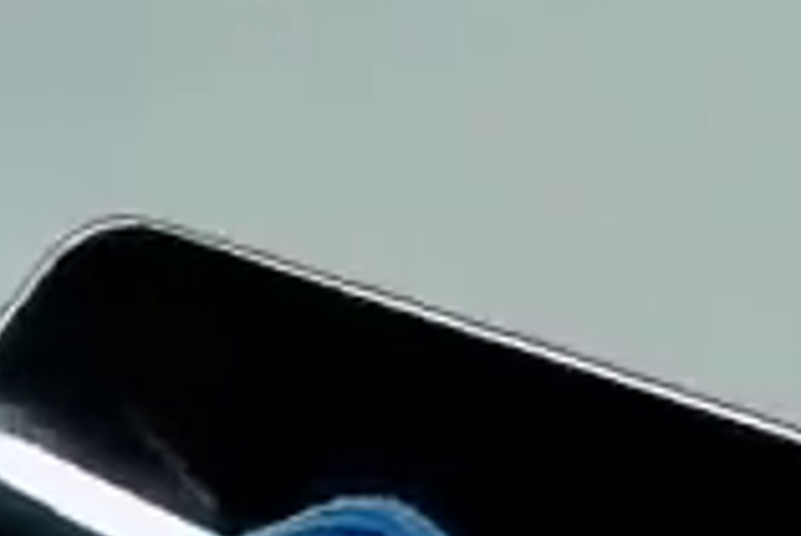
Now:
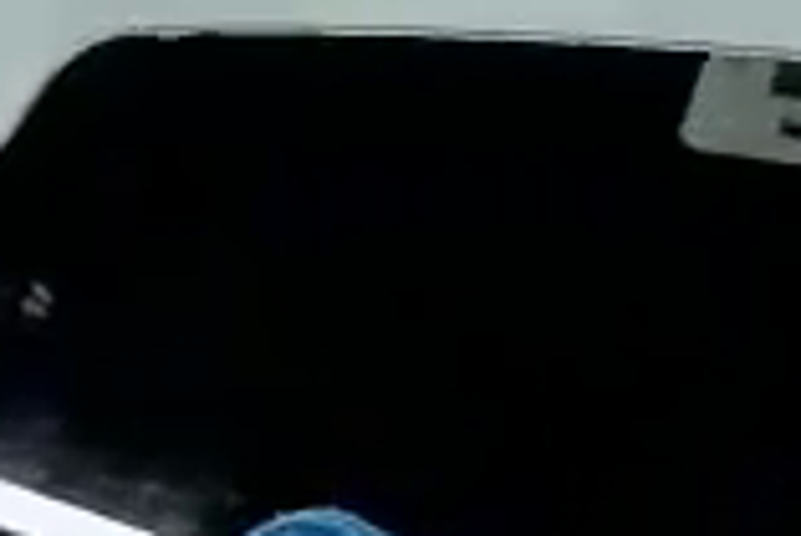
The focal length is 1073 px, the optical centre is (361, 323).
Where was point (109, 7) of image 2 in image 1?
[126, 137]
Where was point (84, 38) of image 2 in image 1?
[91, 177]
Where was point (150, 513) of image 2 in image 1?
out of view
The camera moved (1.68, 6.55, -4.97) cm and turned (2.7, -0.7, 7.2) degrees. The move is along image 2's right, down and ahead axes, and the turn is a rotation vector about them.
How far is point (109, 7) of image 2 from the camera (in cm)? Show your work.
Same point in image 1: (126, 137)
Lens distortion: too large to triangulate
Estimated depth ~ 28.9 cm
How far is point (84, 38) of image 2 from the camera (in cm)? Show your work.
Same point in image 1: (91, 177)
Lens distortion: too large to triangulate
Estimated depth ~ 28.4 cm
